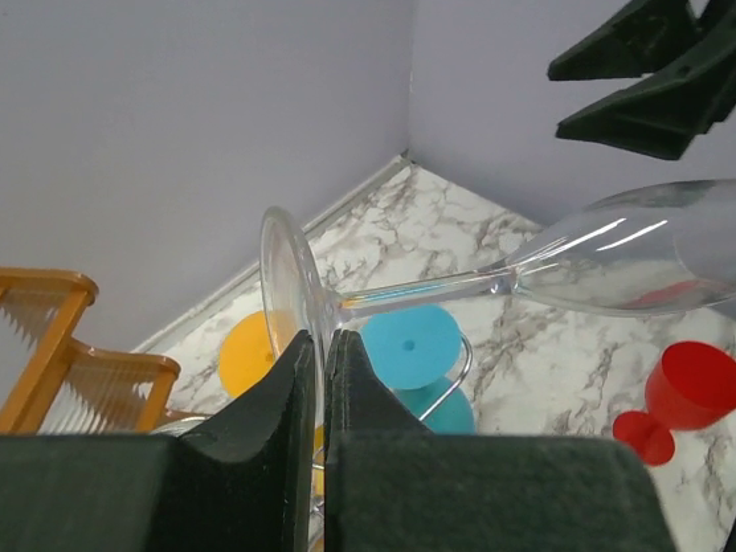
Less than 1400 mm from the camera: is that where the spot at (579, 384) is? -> Yep
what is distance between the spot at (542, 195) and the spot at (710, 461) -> 493 mm
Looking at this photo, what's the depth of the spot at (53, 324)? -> 438 mm
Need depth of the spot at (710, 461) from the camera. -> 653 mm
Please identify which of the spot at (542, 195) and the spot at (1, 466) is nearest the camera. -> The spot at (1, 466)
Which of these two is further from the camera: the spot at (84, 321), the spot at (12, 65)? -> The spot at (84, 321)
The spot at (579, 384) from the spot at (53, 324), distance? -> 643 mm
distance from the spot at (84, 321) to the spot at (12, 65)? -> 332 mm
